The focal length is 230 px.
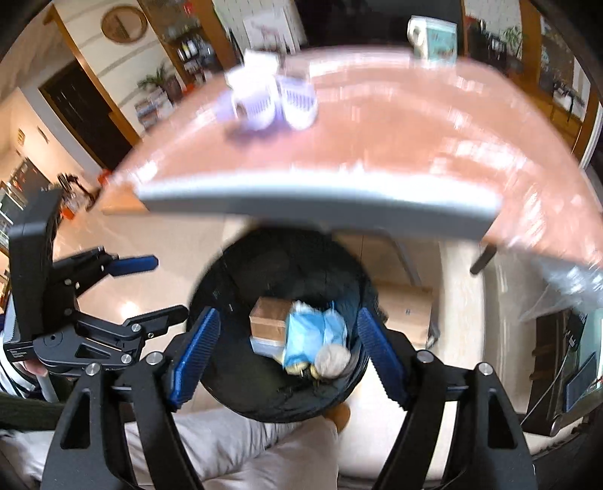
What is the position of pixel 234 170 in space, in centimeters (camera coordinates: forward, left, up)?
(19.8, 5.2, 7.7)

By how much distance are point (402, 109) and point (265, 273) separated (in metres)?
0.287

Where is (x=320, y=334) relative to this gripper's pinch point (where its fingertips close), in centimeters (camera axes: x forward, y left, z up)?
(22.3, -4.4, -9.1)

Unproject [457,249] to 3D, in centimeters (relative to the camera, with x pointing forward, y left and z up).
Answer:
(85.1, -74.6, 2.1)

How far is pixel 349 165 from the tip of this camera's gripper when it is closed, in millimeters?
116

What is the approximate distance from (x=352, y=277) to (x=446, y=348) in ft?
2.445

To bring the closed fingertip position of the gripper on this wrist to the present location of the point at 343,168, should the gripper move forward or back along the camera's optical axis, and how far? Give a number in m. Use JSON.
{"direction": "forward", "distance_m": 0.033}

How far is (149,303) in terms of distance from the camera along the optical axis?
3.729ft

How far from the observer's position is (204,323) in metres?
0.098

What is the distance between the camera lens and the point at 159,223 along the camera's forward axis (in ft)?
4.811

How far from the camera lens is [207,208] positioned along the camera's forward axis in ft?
0.614

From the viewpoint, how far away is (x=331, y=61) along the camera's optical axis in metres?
0.312

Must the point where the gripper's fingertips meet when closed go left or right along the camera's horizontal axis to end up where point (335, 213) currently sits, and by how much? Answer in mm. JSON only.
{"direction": "right", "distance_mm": 28}

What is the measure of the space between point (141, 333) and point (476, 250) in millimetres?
1177

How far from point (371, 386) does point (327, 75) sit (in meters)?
0.879

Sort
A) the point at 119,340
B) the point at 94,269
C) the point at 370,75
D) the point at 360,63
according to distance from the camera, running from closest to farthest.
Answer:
the point at 119,340 < the point at 94,269 < the point at 370,75 < the point at 360,63

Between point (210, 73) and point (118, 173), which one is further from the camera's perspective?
point (210, 73)

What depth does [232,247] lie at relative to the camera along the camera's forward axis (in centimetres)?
30.8

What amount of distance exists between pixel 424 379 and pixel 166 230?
162.6 centimetres

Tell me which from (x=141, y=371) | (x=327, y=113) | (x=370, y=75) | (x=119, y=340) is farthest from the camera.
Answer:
(x=370, y=75)

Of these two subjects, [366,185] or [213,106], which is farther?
[213,106]

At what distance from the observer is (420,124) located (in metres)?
0.168

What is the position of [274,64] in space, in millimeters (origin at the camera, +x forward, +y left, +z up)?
(213, 20, 233)

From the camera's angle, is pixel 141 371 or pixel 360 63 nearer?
pixel 141 371

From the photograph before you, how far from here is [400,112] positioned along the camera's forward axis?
7.21 inches

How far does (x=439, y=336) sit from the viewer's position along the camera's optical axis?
72.0cm

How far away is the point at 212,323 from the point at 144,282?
1431mm
